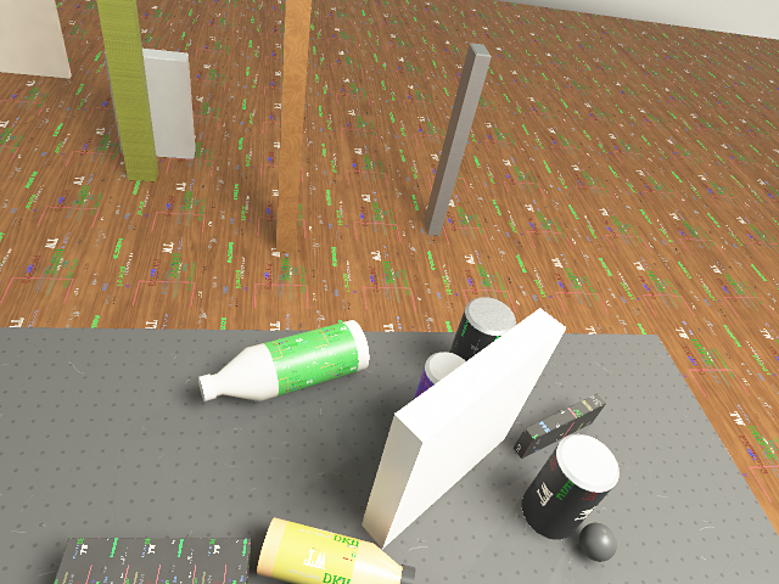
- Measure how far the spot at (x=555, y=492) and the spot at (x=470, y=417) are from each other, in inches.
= 5.9
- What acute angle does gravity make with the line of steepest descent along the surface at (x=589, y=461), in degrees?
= 90
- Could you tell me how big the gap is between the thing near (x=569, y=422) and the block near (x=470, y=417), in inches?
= 0.6
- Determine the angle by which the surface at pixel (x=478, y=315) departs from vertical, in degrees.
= 89
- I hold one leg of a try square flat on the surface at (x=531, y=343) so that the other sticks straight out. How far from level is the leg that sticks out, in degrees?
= 90
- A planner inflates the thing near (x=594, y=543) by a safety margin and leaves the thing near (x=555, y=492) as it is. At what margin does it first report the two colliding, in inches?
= 0.2
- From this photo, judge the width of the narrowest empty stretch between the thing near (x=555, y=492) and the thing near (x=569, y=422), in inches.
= 1.5
